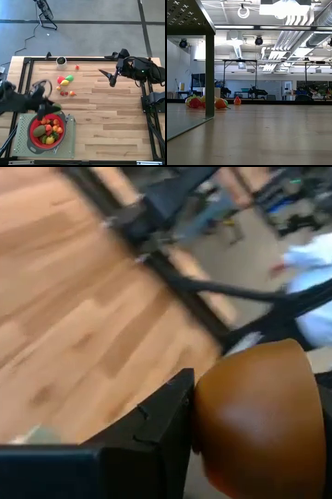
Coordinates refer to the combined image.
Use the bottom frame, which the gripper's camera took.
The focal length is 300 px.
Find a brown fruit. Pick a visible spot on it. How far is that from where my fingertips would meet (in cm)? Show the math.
Where the fingertips would meet: at (238, 387), depth ≈ 11.0 cm
Brown fruit: at (259, 415), depth ≈ 8.0 cm
Ahead = object depth − fingertip depth = 8.0 − 11.0 = -3.0 cm
Right of the fingertips ≈ 0.3 cm
Down from the fingertips ≈ 0.2 cm
Total distance = √(ahead² + right² + down²) = √((-3.0)² + 0.3² + 0.2²) = 3.0 cm
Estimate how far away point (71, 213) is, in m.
0.61
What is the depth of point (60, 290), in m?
0.52
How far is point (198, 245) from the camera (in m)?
2.66
